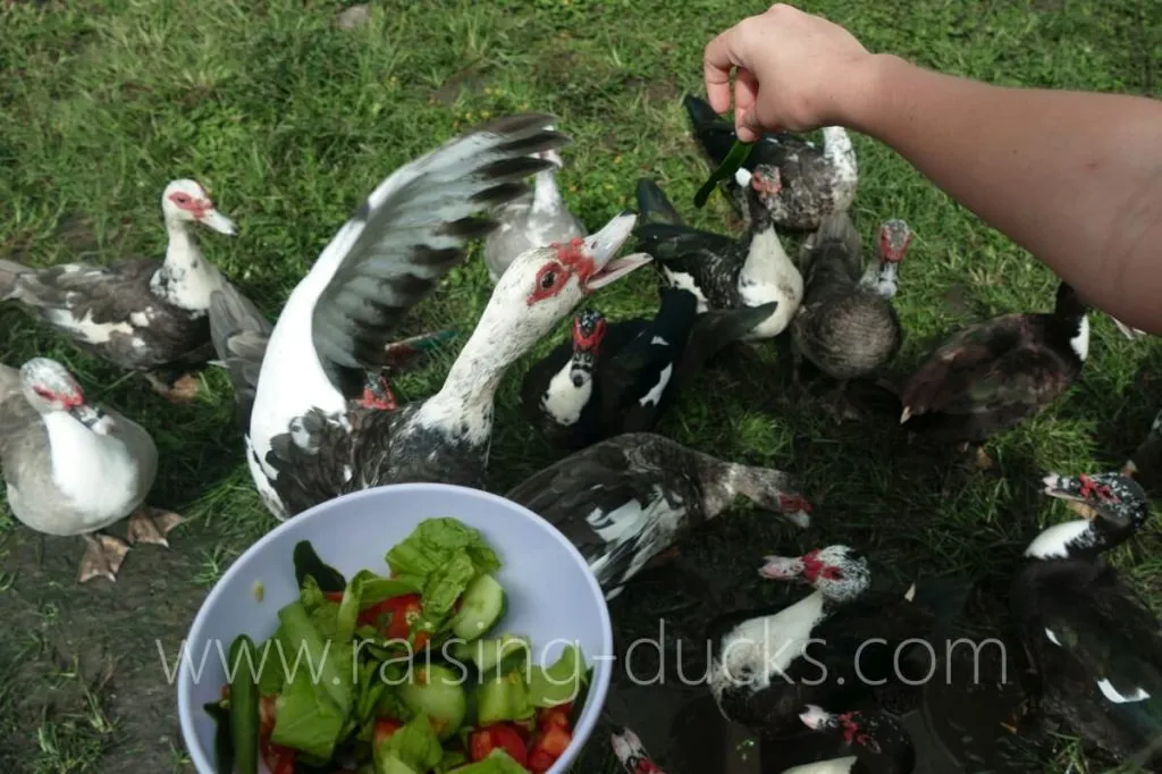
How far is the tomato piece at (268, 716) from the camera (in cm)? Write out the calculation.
Edges: (267, 696), (267, 736)
Real size: about 2.8 cm
Size in the image = 736 - 696 = 40 px
Focal length: about 1320 px
Depth = focal length * real size / size in the image = 1320 * 2.8 / 40 = 92.4 cm
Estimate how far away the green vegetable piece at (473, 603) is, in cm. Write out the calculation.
Edges: (496, 579), (457, 638)
Real size: about 5.3 cm
Size in the image = sqrt((496 - 457)^2 + (638 - 579)^2) = 71 px
Depth = focal length * real size / size in the image = 1320 * 5.3 / 71 = 98.5 cm
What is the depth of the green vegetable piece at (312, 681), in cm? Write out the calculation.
Edges: (300, 602), (293, 750)
Real size: about 10.6 cm
Size in the image = sqrt((300 - 293)^2 + (750 - 602)^2) = 148 px
Depth = focal length * real size / size in the image = 1320 * 10.6 / 148 = 94.5 cm
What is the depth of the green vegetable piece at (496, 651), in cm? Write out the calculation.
Edges: (455, 657), (527, 641)
Real size: about 5.6 cm
Size in the image = sqrt((527 - 455)^2 + (657 - 641)^2) = 74 px
Depth = focal length * real size / size in the image = 1320 * 5.6 / 74 = 99.9 cm
